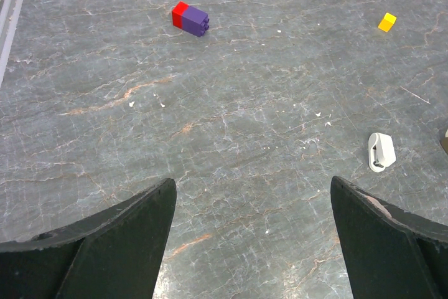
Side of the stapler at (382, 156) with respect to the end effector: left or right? right
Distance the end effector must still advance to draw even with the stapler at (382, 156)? 7.3 inches
